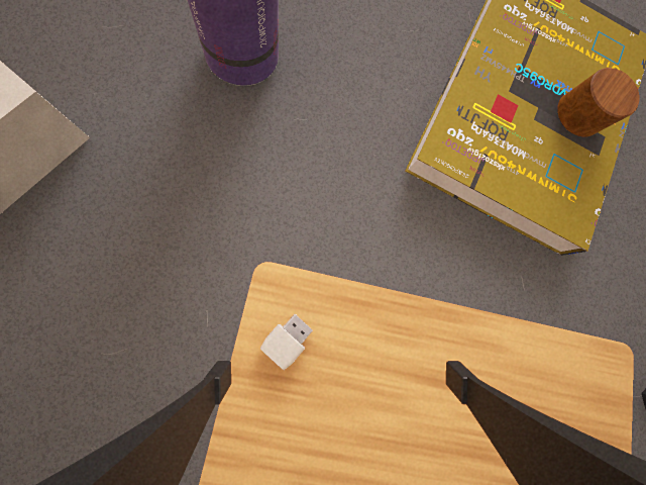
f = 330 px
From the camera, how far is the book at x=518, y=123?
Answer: about 239 mm
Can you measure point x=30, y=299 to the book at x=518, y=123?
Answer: about 345 mm
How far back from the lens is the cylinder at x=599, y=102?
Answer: about 216 mm
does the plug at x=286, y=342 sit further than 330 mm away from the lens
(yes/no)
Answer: no
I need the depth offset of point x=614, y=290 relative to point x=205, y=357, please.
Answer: about 46 mm
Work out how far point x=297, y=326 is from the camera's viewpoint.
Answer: about 206 mm
